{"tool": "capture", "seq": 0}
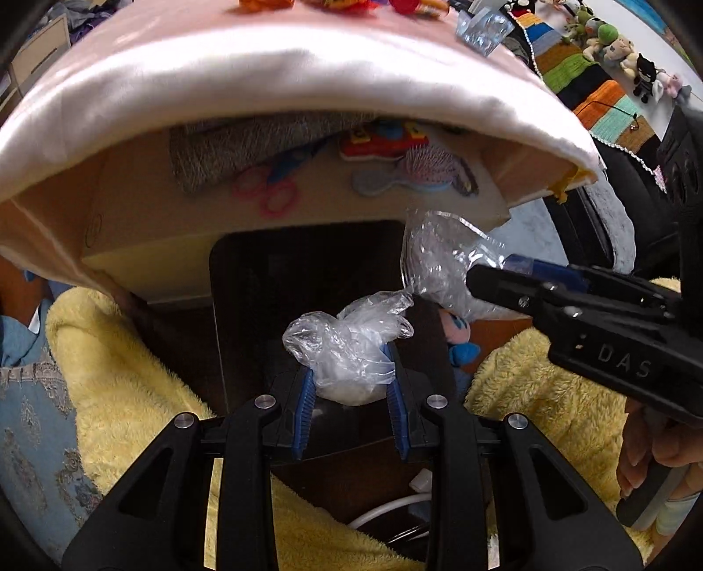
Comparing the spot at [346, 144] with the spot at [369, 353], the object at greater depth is the spot at [346, 144].
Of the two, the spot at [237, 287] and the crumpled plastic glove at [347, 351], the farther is the spot at [237, 287].
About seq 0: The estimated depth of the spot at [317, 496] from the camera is 33.7 centimeters.
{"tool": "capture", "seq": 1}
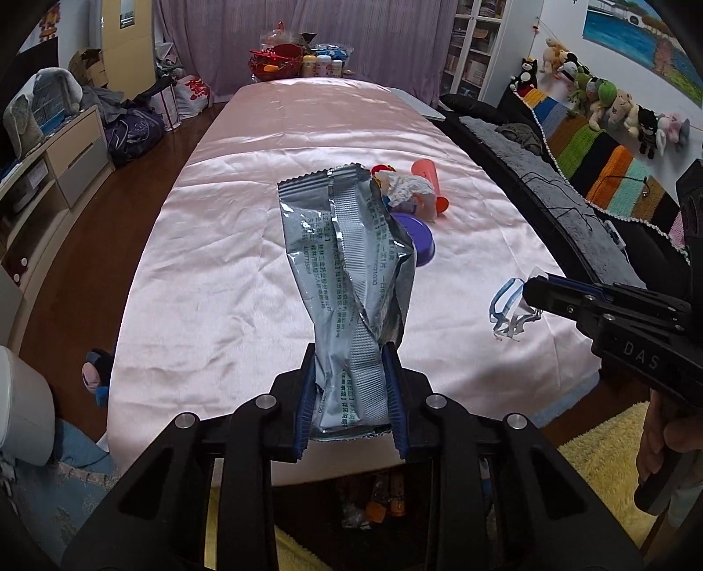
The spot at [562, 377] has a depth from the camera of 20.2 centimeters.
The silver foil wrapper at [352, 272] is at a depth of 9.5 centimeters.
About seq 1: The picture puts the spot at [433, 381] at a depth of 19.4 centimeters.
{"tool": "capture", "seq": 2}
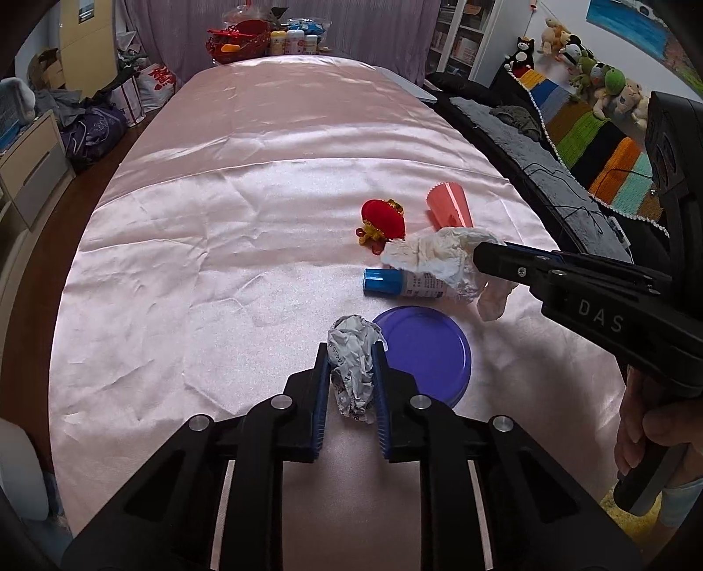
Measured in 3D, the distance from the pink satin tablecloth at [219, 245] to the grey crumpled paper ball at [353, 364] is 14.1 centimeters.
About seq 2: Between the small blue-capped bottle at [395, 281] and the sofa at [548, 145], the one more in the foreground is the small blue-capped bottle.
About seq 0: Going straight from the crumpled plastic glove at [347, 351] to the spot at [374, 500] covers 42.2 centimeters.
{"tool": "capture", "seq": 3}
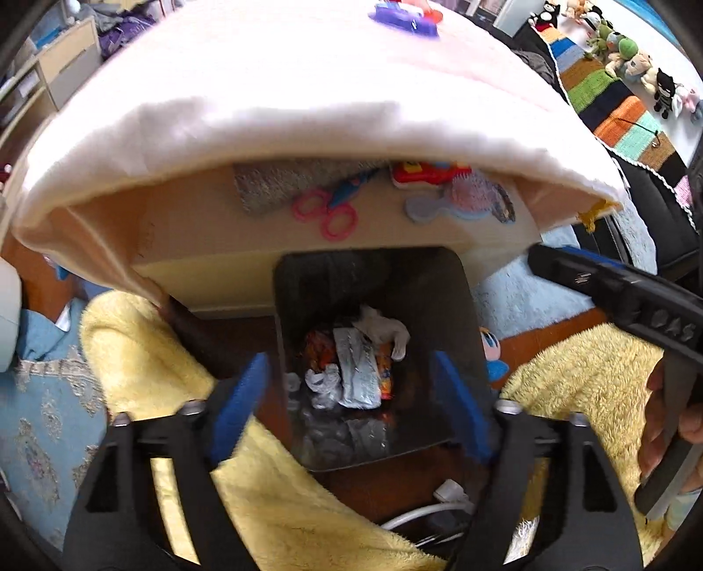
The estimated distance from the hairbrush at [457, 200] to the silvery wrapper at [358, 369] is 27.1 centimeters.
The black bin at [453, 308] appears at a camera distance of 27.5 centimeters.
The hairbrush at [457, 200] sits 28.9 centimeters from the camera.
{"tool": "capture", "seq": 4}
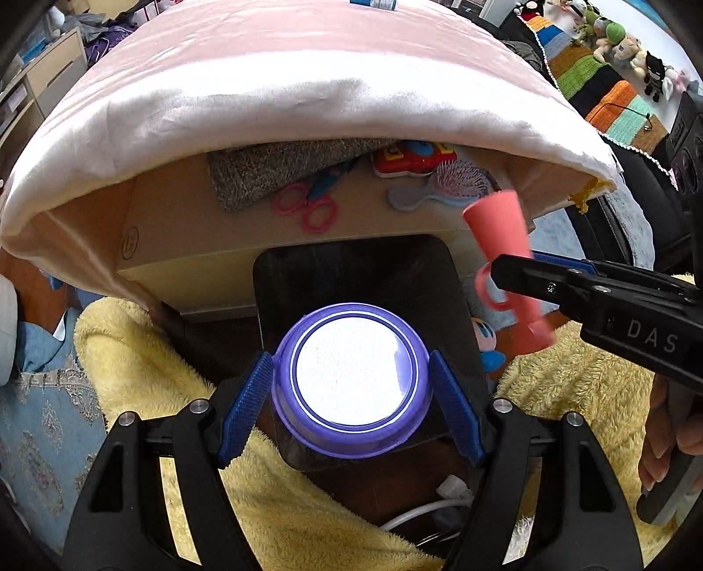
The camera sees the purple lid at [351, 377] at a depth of 10.8 centimeters.
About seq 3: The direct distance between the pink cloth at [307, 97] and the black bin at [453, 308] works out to 24.4 centimeters.
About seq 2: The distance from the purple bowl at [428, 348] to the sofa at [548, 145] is 157.0 centimeters.
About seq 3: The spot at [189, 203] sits 23.4 centimeters from the camera.
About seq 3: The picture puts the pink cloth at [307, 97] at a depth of 9.7 centimeters.
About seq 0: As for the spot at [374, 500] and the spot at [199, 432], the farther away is the spot at [374, 500].
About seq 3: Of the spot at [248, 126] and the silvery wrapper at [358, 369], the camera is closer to the spot at [248, 126].
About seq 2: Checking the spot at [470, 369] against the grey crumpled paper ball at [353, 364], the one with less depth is the grey crumpled paper ball at [353, 364].
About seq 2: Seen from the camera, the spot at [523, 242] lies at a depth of 24.5 centimeters.
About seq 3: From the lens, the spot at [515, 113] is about 13.1 centimeters away.
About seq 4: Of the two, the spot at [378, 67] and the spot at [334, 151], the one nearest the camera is the spot at [378, 67].
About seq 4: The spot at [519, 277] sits 11.3 centimeters from the camera.
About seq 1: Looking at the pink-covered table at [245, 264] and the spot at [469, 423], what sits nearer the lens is the spot at [469, 423].
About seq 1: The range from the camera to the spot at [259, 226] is 27.8 centimeters.
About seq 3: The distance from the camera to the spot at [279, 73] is 9.4 centimeters.
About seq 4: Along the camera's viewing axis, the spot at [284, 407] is 10.3 centimeters out.
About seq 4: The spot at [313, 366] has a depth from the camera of 10.9 centimeters.
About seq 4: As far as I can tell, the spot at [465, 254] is 36.5 centimeters from the camera.
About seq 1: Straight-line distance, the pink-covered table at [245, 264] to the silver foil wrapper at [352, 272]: 18.1 centimeters.
